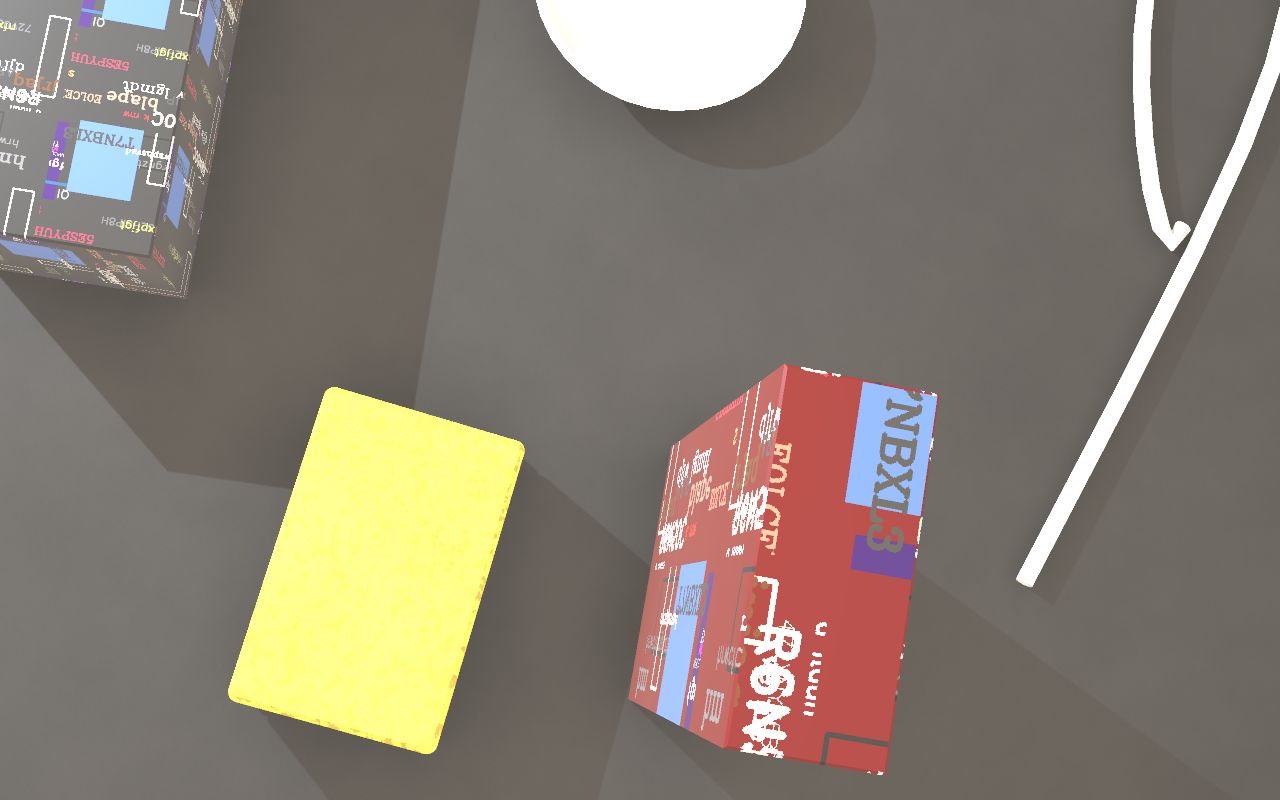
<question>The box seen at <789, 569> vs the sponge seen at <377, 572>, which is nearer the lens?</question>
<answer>box</answer>
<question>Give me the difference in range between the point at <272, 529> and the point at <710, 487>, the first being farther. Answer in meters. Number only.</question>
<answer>0.09</answer>
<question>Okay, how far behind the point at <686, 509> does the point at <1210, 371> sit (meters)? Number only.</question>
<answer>0.10</answer>
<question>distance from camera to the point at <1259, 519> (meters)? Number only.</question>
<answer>0.57</answer>
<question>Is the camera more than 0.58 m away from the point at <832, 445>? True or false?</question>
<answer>false</answer>
